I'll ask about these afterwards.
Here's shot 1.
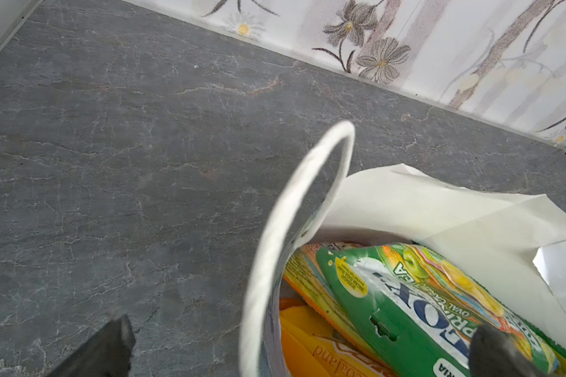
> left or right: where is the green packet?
right
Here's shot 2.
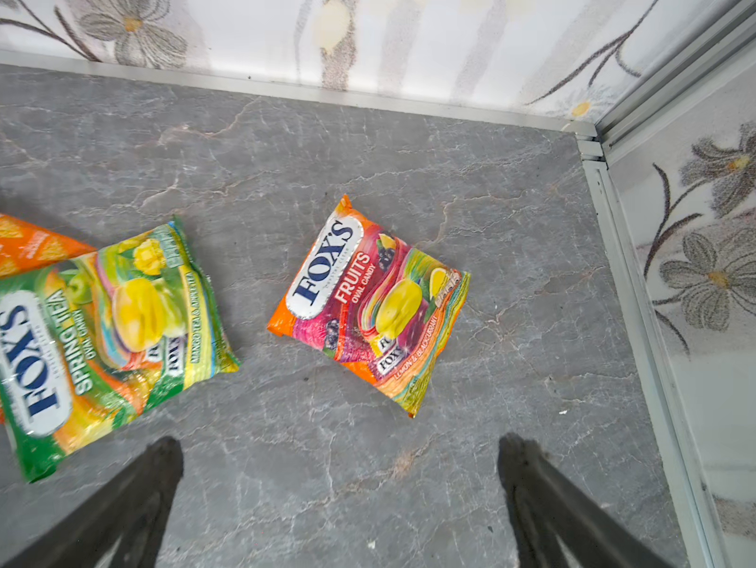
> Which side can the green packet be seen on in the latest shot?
left
